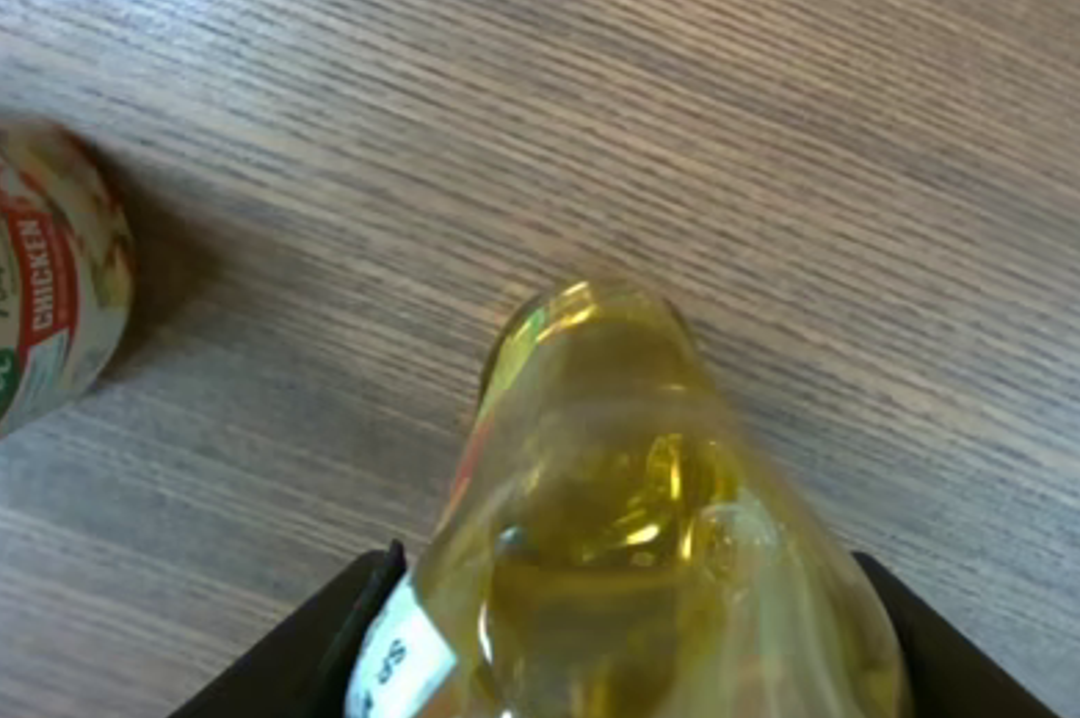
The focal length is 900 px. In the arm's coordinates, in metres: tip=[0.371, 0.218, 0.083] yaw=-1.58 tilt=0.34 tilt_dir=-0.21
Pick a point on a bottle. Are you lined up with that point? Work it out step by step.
Bottle: at (636, 617)
Where the gripper would land: (589, 390)
Gap right in the image ≈ 0.000 m
Gap up in the image ≈ 0.012 m, after correcting for the viewing angle (in raw pixels, the point is below the landing spot)
Image right, in the arm's axes = (cos(yaw), sin(yaw)) = (cos(-1.58), sin(-1.58)) = (-0.009, -1.000)
Image up, in the arm's axes = (-sin(yaw), cos(yaw)) = (1.000, -0.009)
Move = gap right × image right + gap up × image up = 0.000 × (-0.009, -1.000) + 0.012 × (1.000, -0.009) = (0.012, 0.000) m
Goal = tip + move = (0.371, 0.218) + (0.012, 0.000) = (0.383, 0.218) m
Distance to move = √(0.012² + 0.000²) = 0.012 m
Lined up (within 0.02 m)? 0.012 < 0.02, so yes
